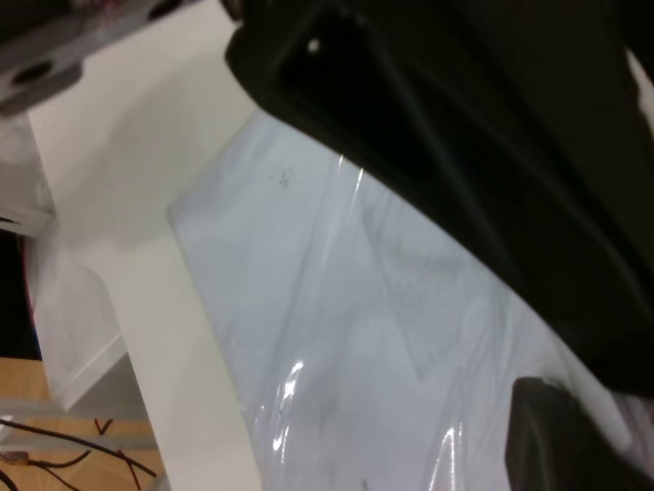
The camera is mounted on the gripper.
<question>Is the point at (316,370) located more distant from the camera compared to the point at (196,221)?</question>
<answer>No.</answer>
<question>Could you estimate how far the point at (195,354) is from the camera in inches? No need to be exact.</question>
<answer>It's about 14 inches away.</answer>
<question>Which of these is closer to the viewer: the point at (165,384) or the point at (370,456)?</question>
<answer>The point at (370,456) is closest.</answer>
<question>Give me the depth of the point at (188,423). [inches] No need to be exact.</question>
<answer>Roughly 14 inches.</answer>
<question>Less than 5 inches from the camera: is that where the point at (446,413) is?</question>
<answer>No.</answer>
